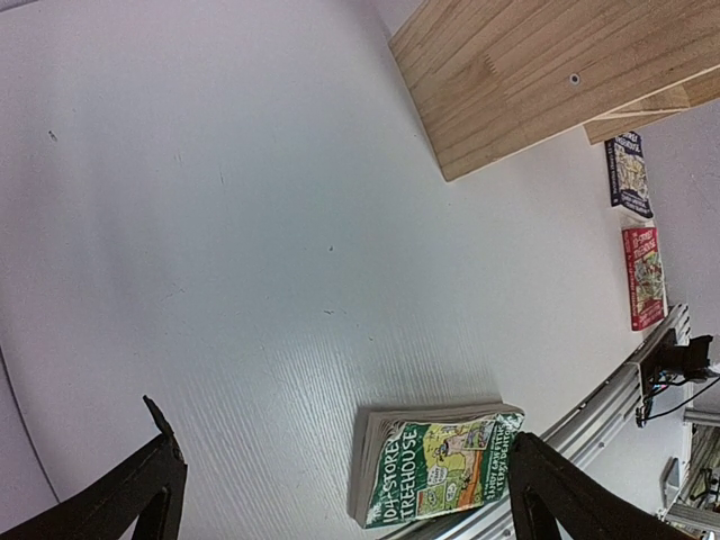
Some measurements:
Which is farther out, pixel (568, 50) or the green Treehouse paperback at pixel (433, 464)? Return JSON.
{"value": "green Treehouse paperback at pixel (433, 464)"}

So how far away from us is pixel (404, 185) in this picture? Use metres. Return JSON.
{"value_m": 0.418}

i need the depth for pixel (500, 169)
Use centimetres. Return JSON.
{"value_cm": 48.1}

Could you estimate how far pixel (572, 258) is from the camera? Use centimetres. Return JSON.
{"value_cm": 52.6}

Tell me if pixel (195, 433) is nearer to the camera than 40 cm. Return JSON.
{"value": true}

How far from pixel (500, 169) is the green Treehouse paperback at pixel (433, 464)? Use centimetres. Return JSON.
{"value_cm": 37.7}

